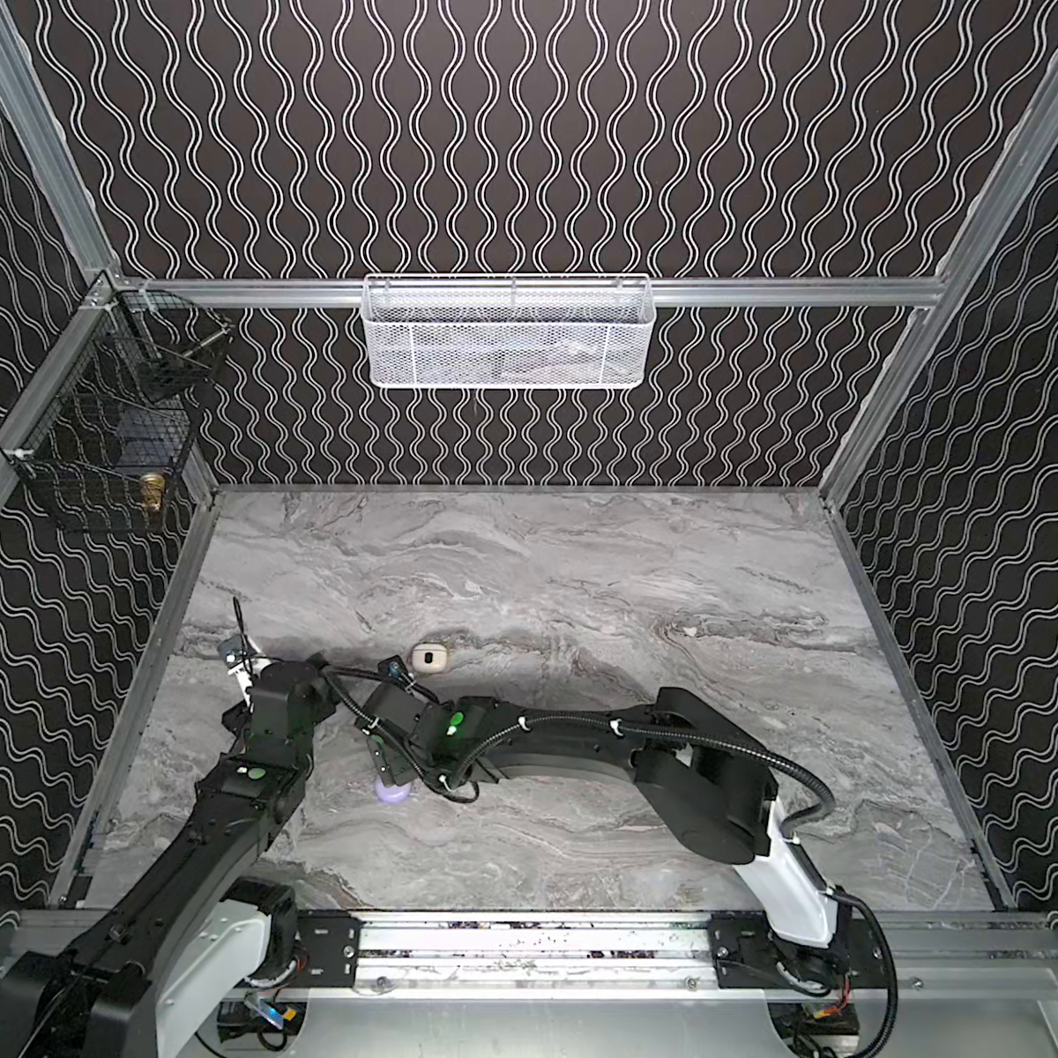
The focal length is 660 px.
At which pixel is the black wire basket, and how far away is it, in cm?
(106, 430), 95.2 cm
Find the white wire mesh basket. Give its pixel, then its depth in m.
(562, 339), 0.967 m
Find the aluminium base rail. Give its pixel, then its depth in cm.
(395, 954), 77.3 cm
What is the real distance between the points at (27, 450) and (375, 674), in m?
0.460
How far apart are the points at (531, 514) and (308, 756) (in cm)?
65.0
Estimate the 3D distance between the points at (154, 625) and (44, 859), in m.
0.382
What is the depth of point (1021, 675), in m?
0.814
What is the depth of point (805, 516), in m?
1.186
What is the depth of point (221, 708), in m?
0.961
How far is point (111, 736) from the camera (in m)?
0.978
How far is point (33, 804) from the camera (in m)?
0.807
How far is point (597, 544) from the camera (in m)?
1.155
